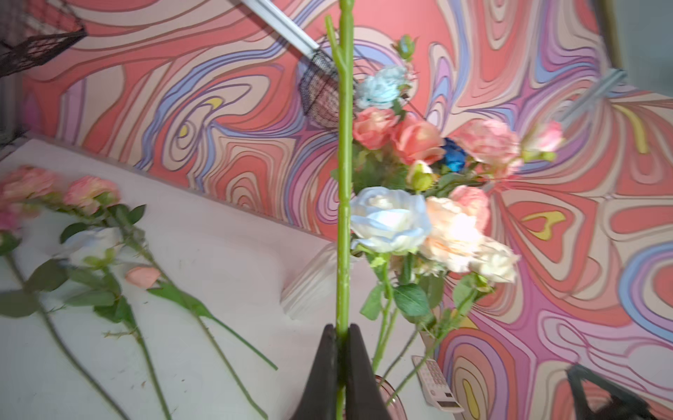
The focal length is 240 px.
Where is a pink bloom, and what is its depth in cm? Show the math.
Location: (375, 121)
Endpoints: (363, 145), (381, 109)
Apparent size = √((381 − 363)² + (145 − 109)²) = 40 px
Actual size ≈ 5.7 cm
Depth = focal length × actual size / apparent size = 240 × 5.7 / 40 = 34.2 cm
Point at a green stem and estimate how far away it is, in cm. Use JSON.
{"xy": [78, 366], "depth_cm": 32.4}
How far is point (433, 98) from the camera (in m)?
0.67
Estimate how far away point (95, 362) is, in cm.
33.5
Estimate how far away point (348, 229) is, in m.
0.09
